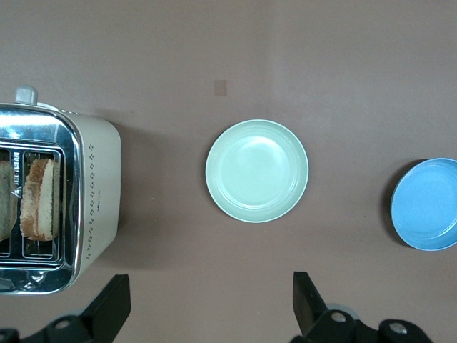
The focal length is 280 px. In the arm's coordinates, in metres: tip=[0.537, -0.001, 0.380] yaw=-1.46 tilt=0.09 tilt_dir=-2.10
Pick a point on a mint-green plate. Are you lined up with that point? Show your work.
Mint-green plate: at (258, 160)
Going straight down, the gripper lands at: (212, 180)
Offset right in the image ~ 0.091 m
Offset up in the image ~ 0.035 m
Image right, in the arm's axes = (cos(yaw), sin(yaw)) = (cos(-1.46), sin(-1.46)) = (0.111, -0.994)
Image up, in the arm's axes = (-sin(yaw), cos(yaw)) = (0.994, 0.111)
Move = offset right * image right + offset up * image up = 0.091 * (0.111, -0.994) + 0.035 * (0.994, 0.111) = (0.045, -0.087) m
Target = tip + move = (0.537, -0.001) + (0.045, -0.087) = (0.582, -0.088) m
Distance to move = sqrt(0.045**2 + (-0.087)**2) = 0.098 m
Lined up (within 0.02 m)? 0.098 >= 0.02, so no
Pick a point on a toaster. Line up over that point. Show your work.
Toaster: at (59, 205)
Going straight down, the gripper lands at: (212, 180)
Offset right in the image ~ -0.197 m
Offset up in the image ~ 0.001 m
Image right, in the arm's axes = (cos(yaw), sin(yaw)) = (cos(-1.46), sin(-1.46)) = (0.111, -0.994)
Image up, in the arm's axes = (-sin(yaw), cos(yaw)) = (0.994, 0.111)
Move = offset right * image right + offset up * image up = -0.197 * (0.111, -0.994) + 0.001 * (0.994, 0.111) = (-0.021, 0.196) m
Target = tip + move = (0.537, -0.001) + (-0.021, 0.196) = (0.516, 0.195) m
Distance to move = sqrt((-0.021)**2 + 0.196**2) = 0.197 m
Lined up to begin with (within 0.02 m)? 0.197 >= 0.02, so no
